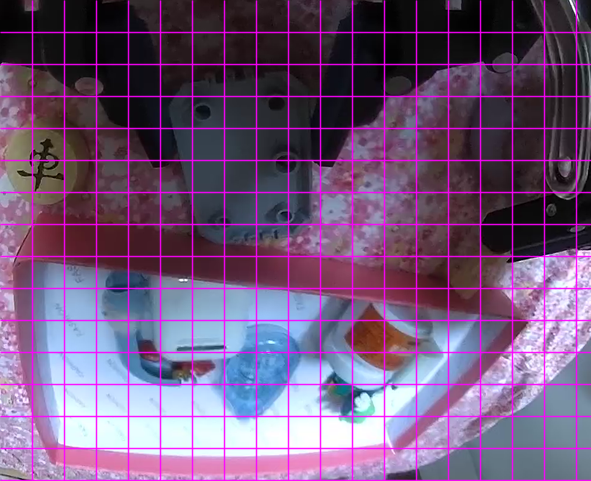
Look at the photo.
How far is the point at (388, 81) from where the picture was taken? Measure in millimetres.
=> 78
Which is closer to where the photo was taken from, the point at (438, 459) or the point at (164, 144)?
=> point at (164, 144)
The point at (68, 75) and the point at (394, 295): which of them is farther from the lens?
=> point at (394, 295)
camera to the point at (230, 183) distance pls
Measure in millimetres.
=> 132
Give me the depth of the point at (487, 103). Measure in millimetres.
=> 149
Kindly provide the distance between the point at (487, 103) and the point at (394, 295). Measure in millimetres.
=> 99
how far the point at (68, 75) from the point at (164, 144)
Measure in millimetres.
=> 39
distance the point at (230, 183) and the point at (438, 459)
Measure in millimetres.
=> 1537
